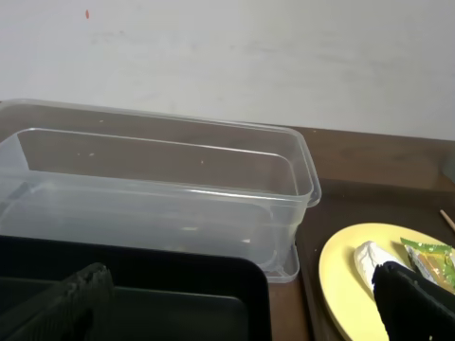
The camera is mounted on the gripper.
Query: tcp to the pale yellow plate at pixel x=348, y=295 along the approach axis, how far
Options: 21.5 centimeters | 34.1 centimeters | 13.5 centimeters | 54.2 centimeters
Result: 13.5 centimeters
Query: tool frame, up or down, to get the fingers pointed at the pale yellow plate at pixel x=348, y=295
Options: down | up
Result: down
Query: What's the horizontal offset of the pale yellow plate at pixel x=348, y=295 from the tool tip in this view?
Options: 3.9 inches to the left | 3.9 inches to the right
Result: 3.9 inches to the right
